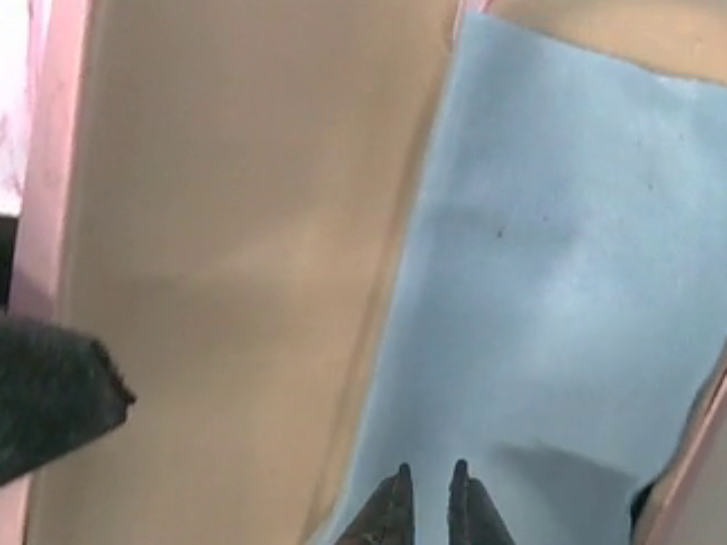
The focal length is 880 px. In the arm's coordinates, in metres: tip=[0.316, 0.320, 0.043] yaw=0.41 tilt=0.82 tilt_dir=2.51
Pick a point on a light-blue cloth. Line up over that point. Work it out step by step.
Light-blue cloth: at (604, 209)
Spot straight below the gripper: (502, 460)
Error right in the image ≈ 0.024 m
Error up in the image ≈ 0.048 m
Image right, in the arm's axes = (cos(yaw), sin(yaw)) = (cos(0.41), sin(0.41)) = (0.917, 0.399)
Image up, in the arm's axes = (-sin(yaw), cos(yaw)) = (-0.399, 0.917)
Move = error right × image right + error up × image up = 0.024 × (0.917, 0.399) + 0.048 × (-0.399, 0.917) = (0.003, 0.054) m
Goal = tip + move = (0.316, 0.320) + (0.003, 0.054) = (0.319, 0.374) m
Distance to move = √(0.003² + 0.054²) = 0.054 m
Lined up before the move (within 0.02 m)? 0.054 ≥ 0.02, so no
